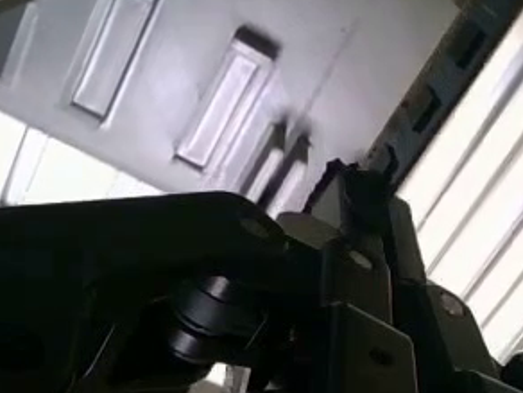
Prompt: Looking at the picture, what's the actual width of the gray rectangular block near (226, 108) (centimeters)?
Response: Approx. 1.9 cm

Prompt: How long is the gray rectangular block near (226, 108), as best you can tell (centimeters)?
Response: Approx. 5.5 cm

